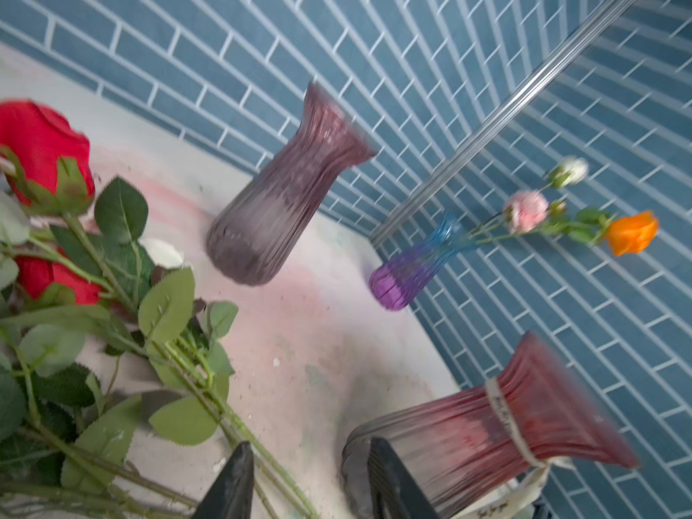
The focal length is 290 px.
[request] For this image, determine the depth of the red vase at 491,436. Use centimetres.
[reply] 23.7 centimetres
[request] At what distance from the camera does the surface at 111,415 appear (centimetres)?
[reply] 16.5 centimetres
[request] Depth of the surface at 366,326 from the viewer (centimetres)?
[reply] 55.0 centimetres
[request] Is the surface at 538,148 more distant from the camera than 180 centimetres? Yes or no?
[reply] No
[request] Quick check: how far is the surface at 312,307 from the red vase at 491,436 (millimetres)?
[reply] 278 millimetres
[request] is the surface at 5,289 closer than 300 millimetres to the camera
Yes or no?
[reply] Yes
